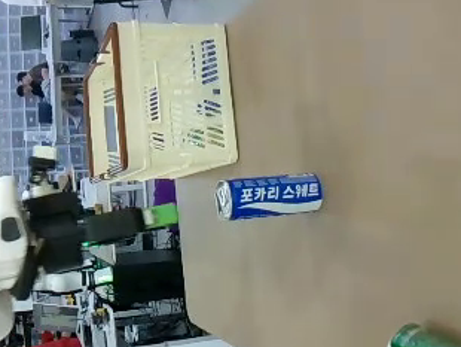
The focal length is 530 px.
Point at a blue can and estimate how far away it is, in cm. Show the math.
Location: (269, 197)
Edges: (216, 201), (323, 192)
Span in pixels = sqrt((323 - 216)^2 + (201 - 192)^2) = 107 px
True span: about 14.0 cm
Depth = focal length * true span / span in pixels = 530 * 14.0 / 107 = 69.3 cm
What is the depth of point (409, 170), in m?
0.507
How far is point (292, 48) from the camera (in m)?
0.708
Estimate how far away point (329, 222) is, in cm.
66.2
